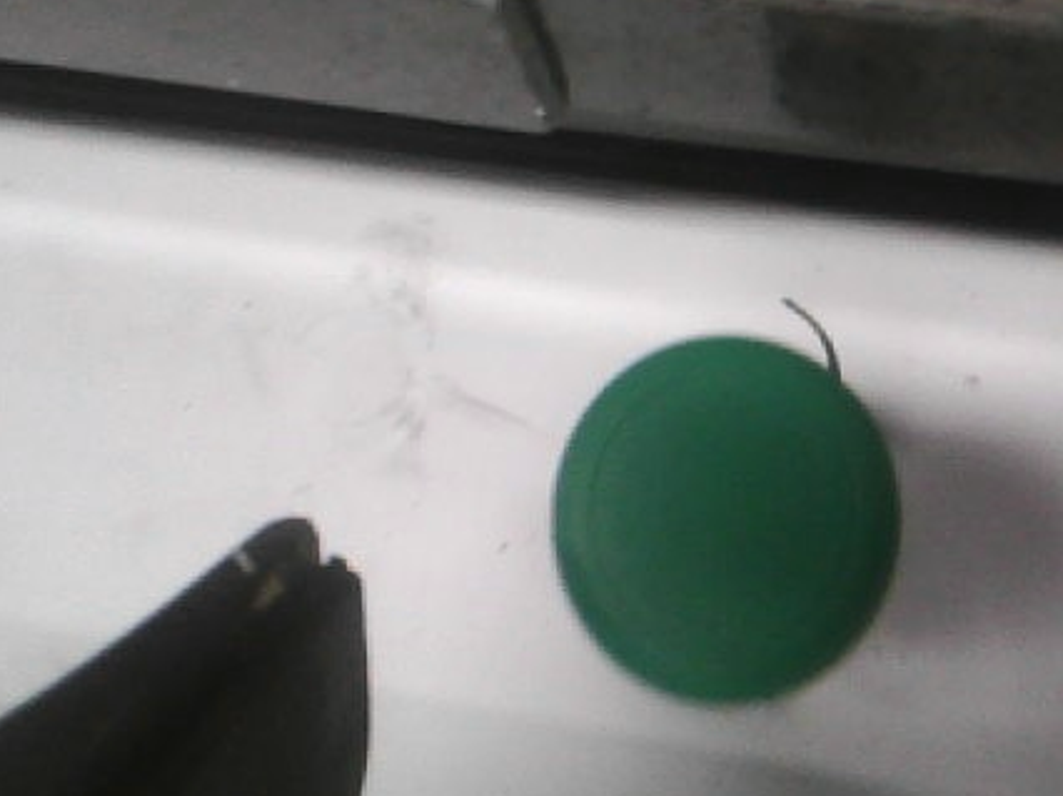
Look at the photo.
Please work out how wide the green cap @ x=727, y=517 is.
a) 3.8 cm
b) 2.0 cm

a

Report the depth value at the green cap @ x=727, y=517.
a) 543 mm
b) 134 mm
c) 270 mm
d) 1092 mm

b

